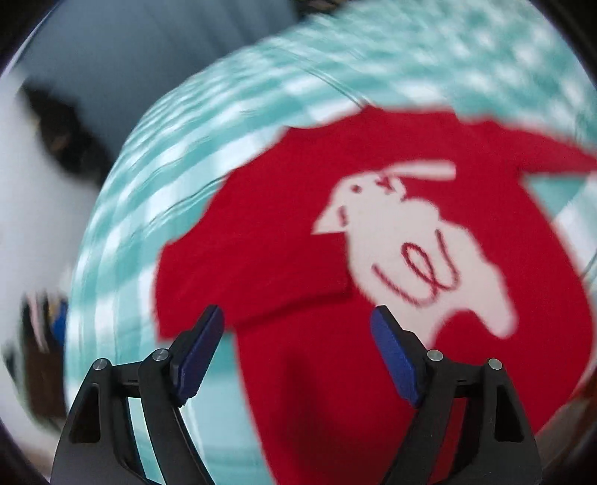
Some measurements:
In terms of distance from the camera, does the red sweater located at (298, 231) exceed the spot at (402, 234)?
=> yes
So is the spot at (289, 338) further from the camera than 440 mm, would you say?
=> no
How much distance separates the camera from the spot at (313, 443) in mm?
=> 134 mm
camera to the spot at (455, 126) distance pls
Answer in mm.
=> 250 mm
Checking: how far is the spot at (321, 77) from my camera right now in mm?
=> 436 mm
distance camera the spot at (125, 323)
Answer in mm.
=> 279 mm
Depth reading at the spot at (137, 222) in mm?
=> 382 mm
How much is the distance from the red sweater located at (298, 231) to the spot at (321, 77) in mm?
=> 438 mm
